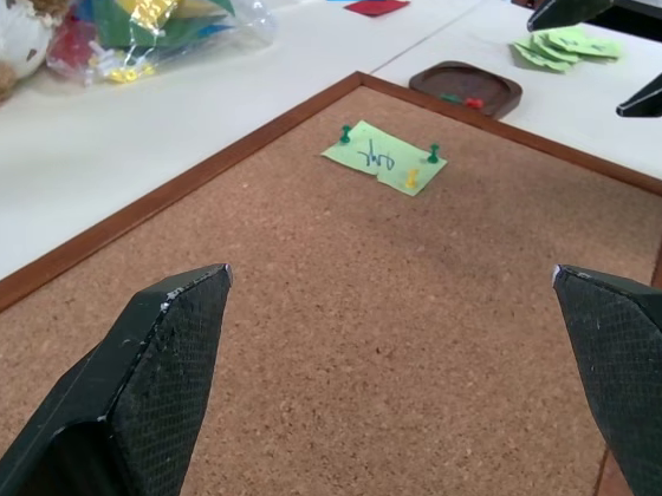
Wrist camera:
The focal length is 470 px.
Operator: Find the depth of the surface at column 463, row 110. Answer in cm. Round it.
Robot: Depth: 38 cm.
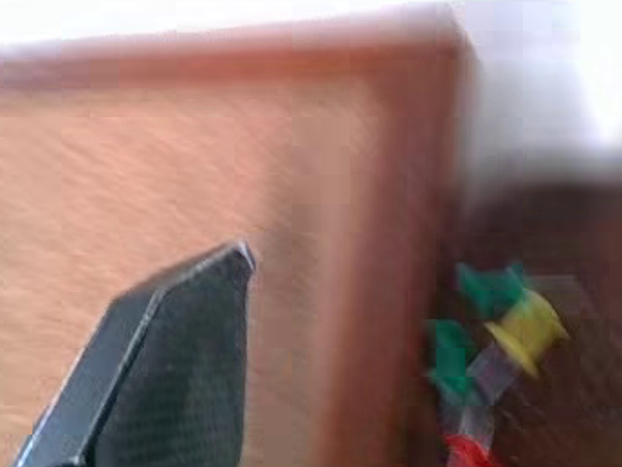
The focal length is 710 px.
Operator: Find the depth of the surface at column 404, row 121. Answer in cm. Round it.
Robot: Depth: 18 cm.
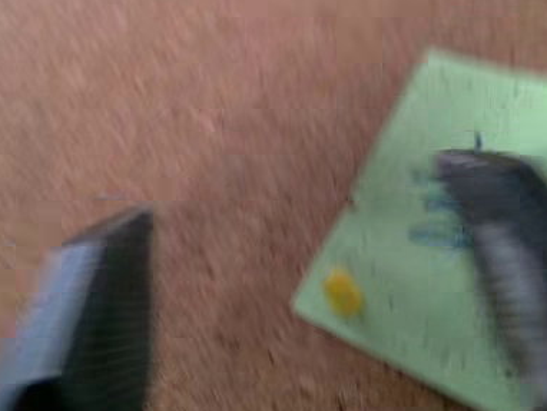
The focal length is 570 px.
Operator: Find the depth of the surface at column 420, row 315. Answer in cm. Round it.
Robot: Depth: 13 cm.
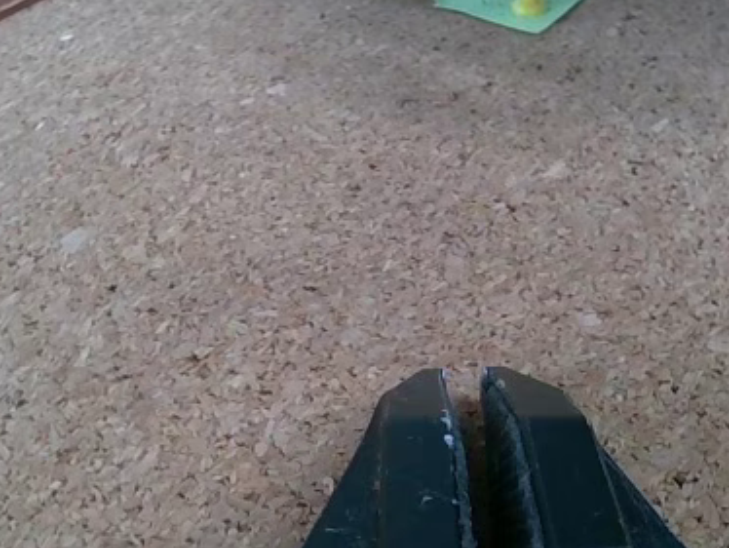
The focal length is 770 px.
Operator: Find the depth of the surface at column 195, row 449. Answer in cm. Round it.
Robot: Depth: 11 cm.
